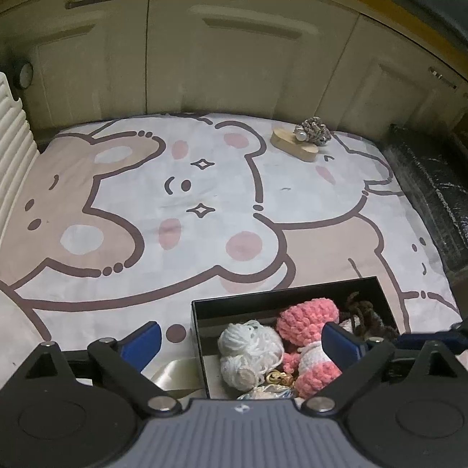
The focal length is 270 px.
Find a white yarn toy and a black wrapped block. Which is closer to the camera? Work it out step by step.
White yarn toy: at (251, 347), depth: about 21.4 cm
Black wrapped block: at (440, 202), depth: about 37.8 cm
Compare the depths: 21.4 < 37.8
Closer to the camera: white yarn toy
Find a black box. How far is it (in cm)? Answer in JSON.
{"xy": [278, 293], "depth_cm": 23.6}
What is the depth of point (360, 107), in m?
0.453
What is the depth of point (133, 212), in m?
0.316
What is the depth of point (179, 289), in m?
0.276
